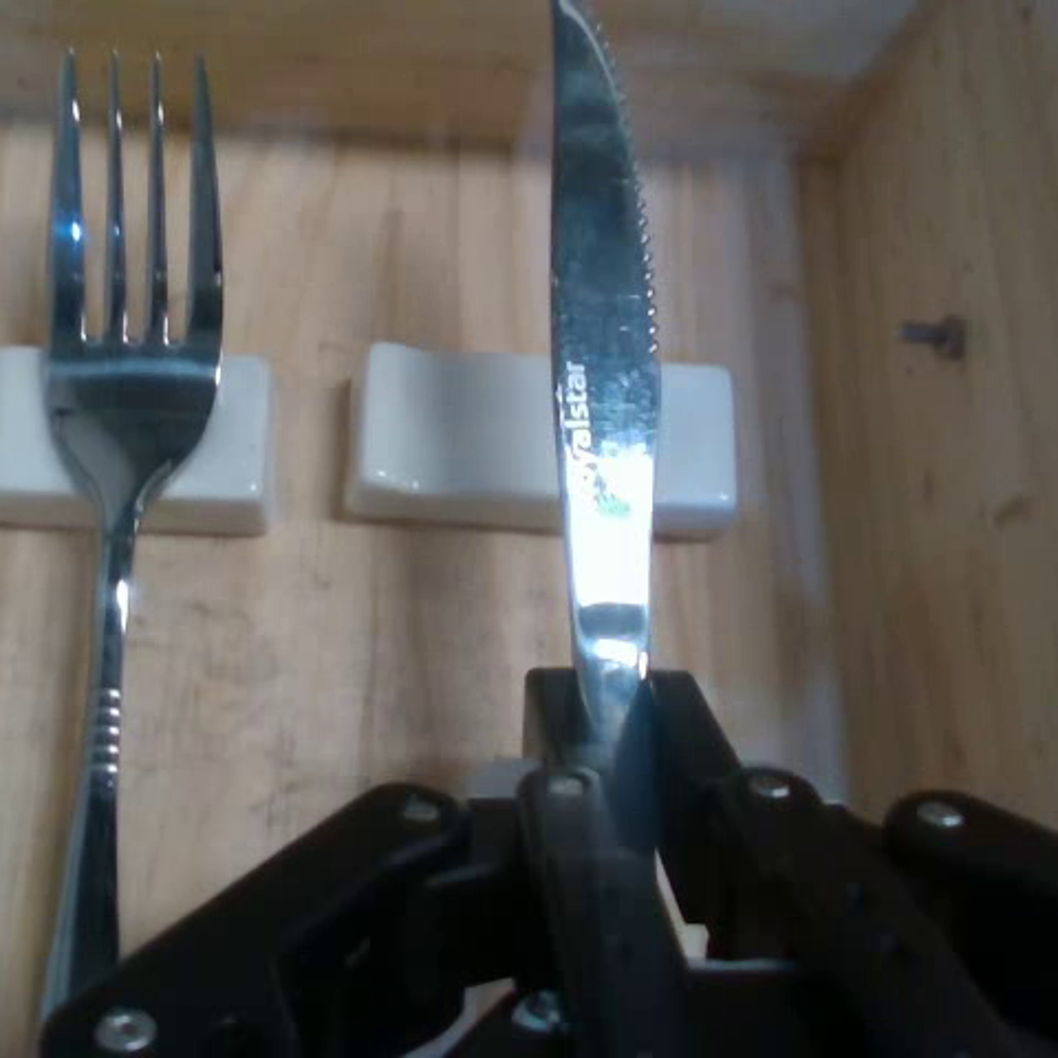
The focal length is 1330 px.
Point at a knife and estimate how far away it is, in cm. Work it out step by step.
Position in the image: (598, 422)
Endpoints: (555, 384), (658, 380)
Size in pixels = sqrt((658 - 555)^2 + (384 - 380)^2) = 103 px
Physical size: about 1.4 cm
Depth = focal length * physical size / size in pixels = 1330 * 1.4 / 103 = 18.1 cm
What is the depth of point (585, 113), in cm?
19.0
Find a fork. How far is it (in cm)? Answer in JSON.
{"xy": [124, 441], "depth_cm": 24.0}
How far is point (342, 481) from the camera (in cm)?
26.7
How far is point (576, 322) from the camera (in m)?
0.181
